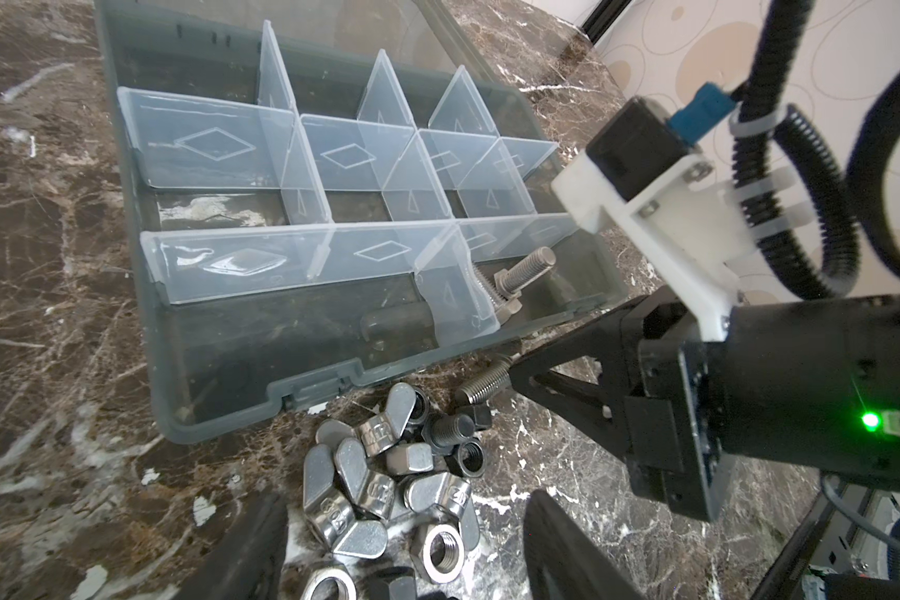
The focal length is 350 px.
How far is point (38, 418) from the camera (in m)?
0.138
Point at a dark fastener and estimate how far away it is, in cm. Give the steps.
Position in the image: (391, 584)
Endpoints: (368, 594), (415, 586)
Apparent size = sqrt((415 - 368)**2 + (594 - 586)**2) = 48 px
True size ~ 2.1 cm
Depth = focal length * true size / apparent size = 350 * 2.1 / 48 = 15.3 cm
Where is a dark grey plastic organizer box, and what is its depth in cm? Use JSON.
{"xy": [349, 290], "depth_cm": 21.8}
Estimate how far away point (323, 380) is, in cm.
13.9
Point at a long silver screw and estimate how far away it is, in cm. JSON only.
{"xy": [534, 266], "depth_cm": 23.8}
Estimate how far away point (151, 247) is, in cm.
12.7
